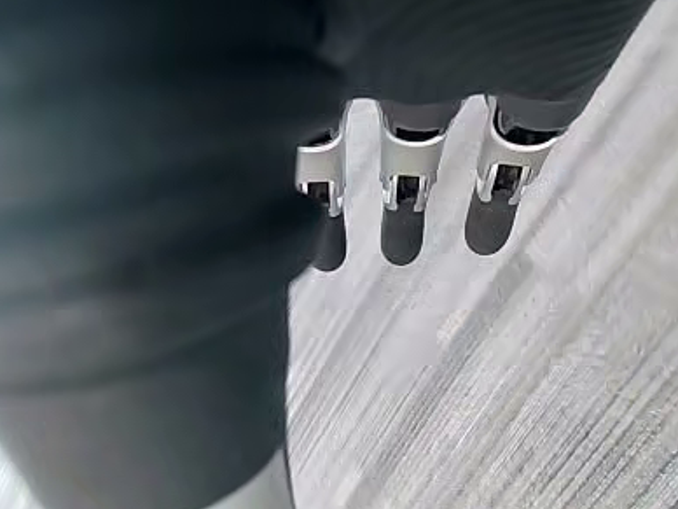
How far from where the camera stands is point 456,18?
0.071 meters

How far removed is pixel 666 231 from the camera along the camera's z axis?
0.518m

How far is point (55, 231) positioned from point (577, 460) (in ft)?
2.032

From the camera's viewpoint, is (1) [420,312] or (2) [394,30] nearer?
(2) [394,30]

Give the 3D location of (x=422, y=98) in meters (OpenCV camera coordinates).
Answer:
(0.014, -0.026, 0.090)

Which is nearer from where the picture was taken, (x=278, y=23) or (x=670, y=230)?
(x=278, y=23)

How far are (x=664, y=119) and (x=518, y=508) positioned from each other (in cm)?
44.7

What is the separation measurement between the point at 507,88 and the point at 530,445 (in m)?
0.574

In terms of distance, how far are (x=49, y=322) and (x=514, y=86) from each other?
0.076 meters

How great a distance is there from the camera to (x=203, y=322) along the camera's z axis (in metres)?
0.051

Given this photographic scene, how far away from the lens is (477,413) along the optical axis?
60.7cm

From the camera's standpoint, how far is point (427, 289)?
652 millimetres

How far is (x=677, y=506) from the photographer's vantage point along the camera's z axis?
494 mm

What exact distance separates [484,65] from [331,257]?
4.04 inches

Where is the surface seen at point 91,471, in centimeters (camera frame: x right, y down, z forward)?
(-2.5, 2.2, 5.3)

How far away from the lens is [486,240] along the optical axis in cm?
17.2

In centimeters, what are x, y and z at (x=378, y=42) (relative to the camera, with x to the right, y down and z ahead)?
(0.5, -2.8, 7.3)

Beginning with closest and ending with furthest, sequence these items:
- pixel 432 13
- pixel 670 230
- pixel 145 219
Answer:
pixel 145 219
pixel 432 13
pixel 670 230

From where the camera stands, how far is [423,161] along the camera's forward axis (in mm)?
150

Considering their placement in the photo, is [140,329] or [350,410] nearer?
[140,329]

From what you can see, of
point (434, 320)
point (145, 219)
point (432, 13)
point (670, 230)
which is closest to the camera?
point (145, 219)

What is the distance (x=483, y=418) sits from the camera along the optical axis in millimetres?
604

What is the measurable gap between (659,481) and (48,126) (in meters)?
0.627
